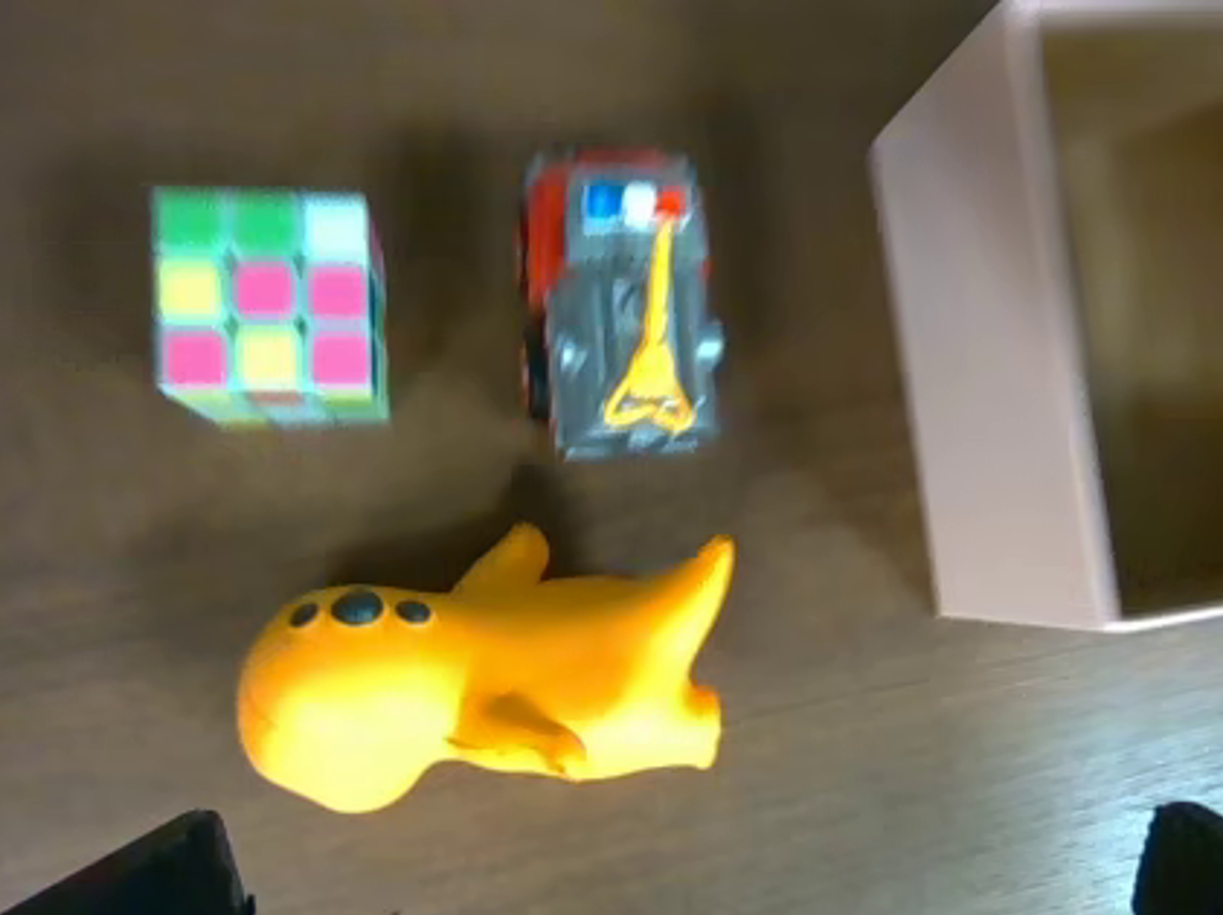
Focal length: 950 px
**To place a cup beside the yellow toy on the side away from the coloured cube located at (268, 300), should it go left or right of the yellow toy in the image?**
right

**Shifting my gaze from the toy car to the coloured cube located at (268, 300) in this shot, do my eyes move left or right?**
left

